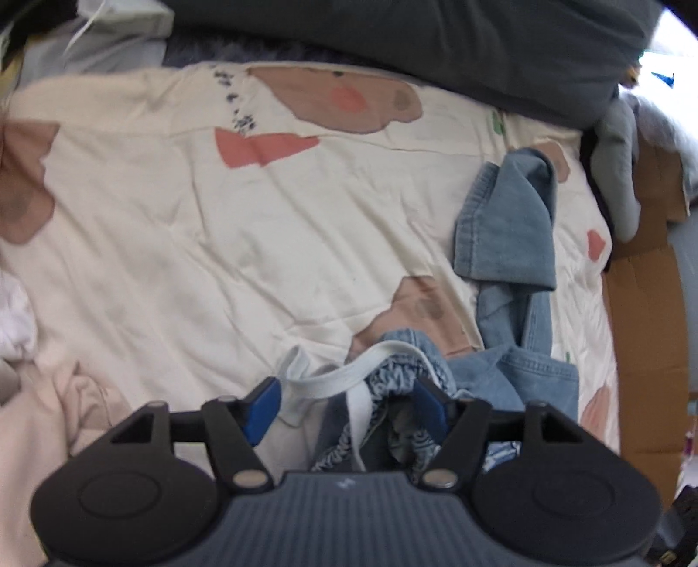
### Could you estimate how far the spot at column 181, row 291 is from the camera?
18.5 centimeters

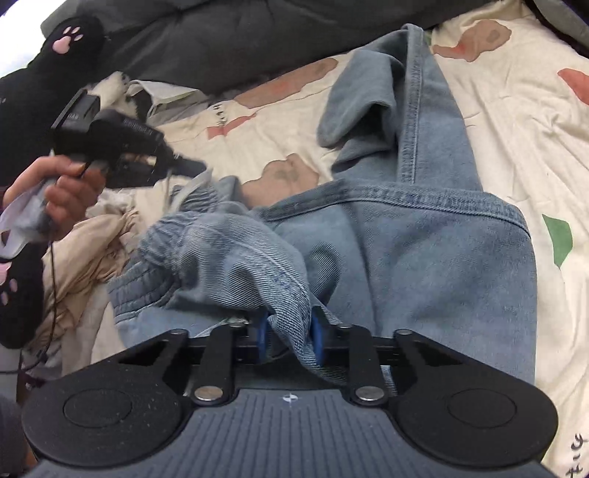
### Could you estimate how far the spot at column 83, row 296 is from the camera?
34.1 centimeters

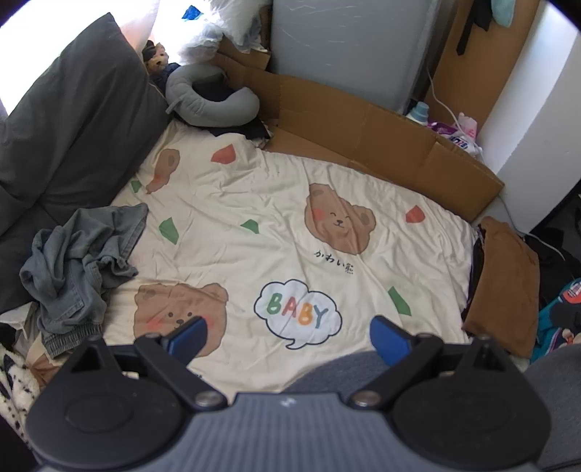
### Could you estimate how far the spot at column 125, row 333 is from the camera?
49.2 centimeters

